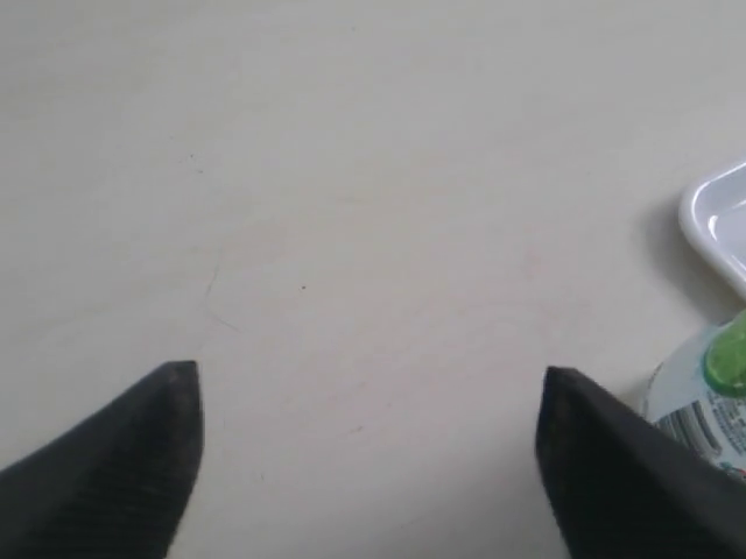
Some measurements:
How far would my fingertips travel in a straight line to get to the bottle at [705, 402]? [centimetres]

11.3 cm

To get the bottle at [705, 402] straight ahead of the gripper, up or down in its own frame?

down

